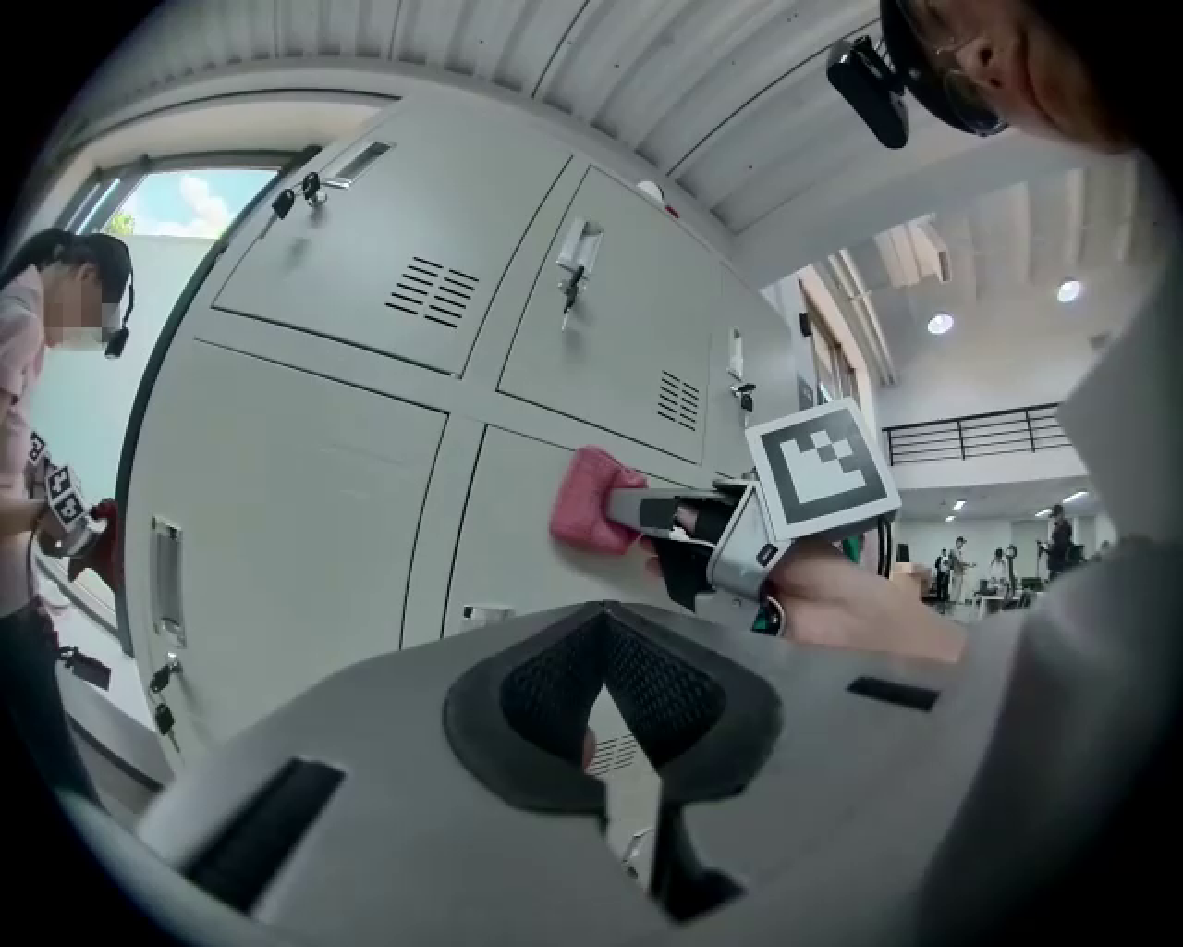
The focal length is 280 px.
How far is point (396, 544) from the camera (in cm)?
17.8
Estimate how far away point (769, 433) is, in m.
0.134
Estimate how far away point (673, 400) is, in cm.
32.9
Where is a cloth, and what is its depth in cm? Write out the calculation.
Location: (581, 524)
Endpoints: (586, 550), (615, 461)
Size in the image = √((615 − 586)² + (550 − 461)²) = 94 px
True size ≈ 7.7 cm
Depth = focal length × true size / size in the image = 280 × 7.7 / 94 = 22.9 cm
